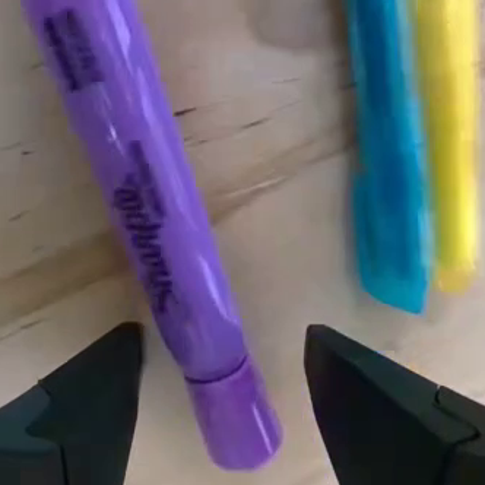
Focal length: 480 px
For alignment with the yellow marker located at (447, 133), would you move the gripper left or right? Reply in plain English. Relative to my fingers, the yellow marker located at (447, 133) is on my right.
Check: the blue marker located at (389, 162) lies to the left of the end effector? No.
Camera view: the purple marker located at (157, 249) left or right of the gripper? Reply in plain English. Compared with the jaws, the purple marker located at (157, 249) is off to the left.
